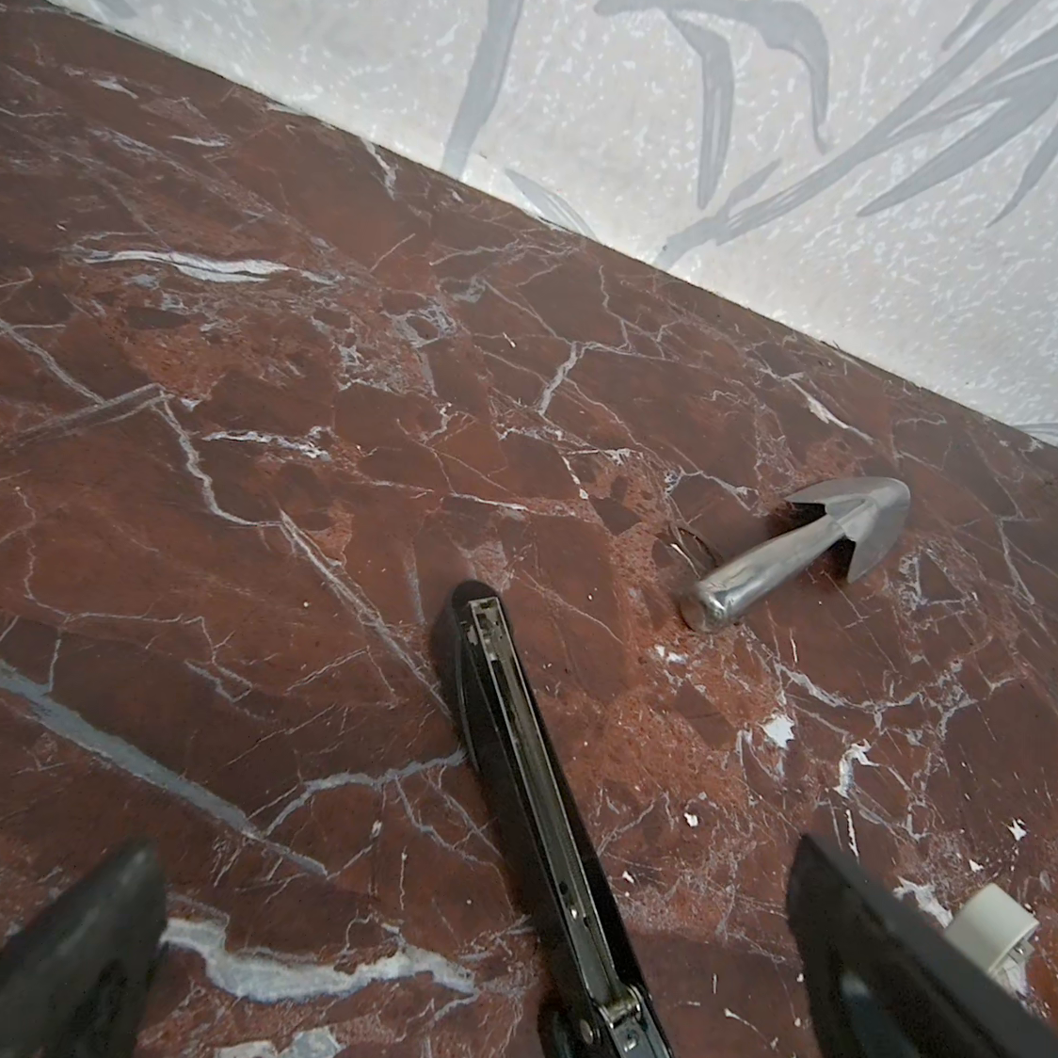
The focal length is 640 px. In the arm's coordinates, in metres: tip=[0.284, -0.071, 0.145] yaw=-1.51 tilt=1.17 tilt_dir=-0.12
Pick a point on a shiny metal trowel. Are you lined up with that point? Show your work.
Shiny metal trowel: at (863, 504)
Going straight down, the gripper lands at: (295, 966)
Offset right in the picture ≈ 0.319 m
Offset up in the picture ≈ 0.236 m
Picture right, in the arm's axes = (cos(yaw), sin(yaw)) = (cos(-1.51), sin(-1.51)) = (0.061, -0.998)
Picture up, in the arm's axes = (-sin(yaw), cos(yaw)) = (0.998, 0.061)
Move = offset right * picture right + offset up * picture up = 0.319 * (0.061, -0.998) + 0.236 * (0.998, 0.061) = (0.255, -0.304) m
Target = tip + move = (0.284, -0.071) + (0.255, -0.304) = (0.539, -0.375) m
Distance to move = sqrt(0.255^2 + (-0.304)^2) = 0.397 m
Lined up (within 0.02 m)? 0.397 >= 0.02, so no
